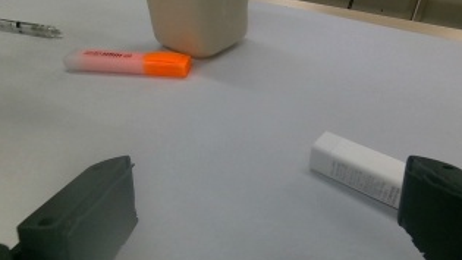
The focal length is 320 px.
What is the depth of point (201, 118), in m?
0.243
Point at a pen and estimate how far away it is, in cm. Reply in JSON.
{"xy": [30, 28], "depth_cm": 36.5}
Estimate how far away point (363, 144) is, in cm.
21.9
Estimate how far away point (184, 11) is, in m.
0.284
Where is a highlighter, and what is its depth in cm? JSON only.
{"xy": [153, 63], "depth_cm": 28.7}
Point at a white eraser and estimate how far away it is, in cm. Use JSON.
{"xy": [371, 172], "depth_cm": 17.2}
